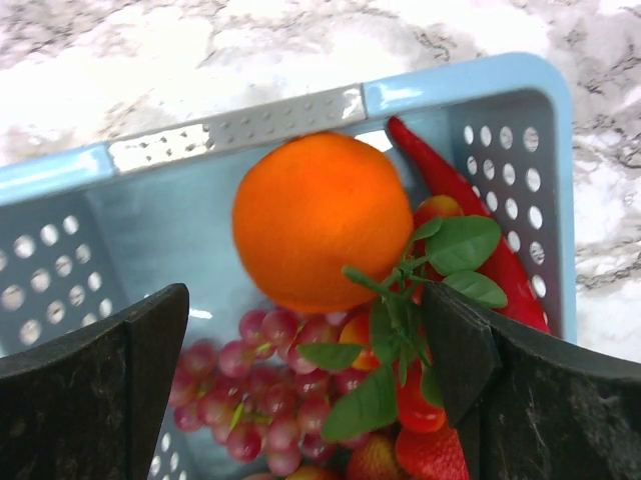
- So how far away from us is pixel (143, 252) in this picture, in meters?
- 0.212 meters from the camera.
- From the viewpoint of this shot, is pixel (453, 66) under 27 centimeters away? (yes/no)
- yes
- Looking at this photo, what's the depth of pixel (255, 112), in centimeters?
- Somewhere near 11.8 centimeters.
